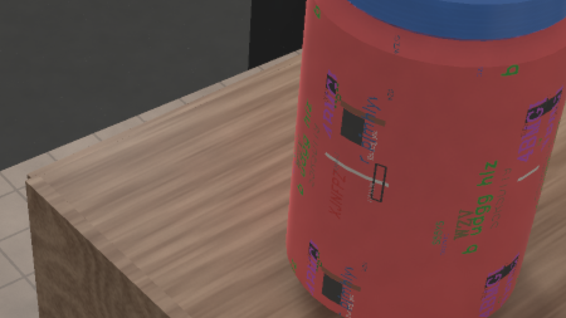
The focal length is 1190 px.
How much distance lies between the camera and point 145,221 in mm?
442

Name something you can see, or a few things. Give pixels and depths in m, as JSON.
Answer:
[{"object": "jar", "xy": [430, 102], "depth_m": 0.339}]

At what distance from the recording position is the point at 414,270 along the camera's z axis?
37.9 centimetres

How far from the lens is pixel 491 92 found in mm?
337

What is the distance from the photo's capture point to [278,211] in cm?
45.2

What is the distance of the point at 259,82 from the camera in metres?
0.518

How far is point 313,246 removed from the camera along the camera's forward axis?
397 millimetres
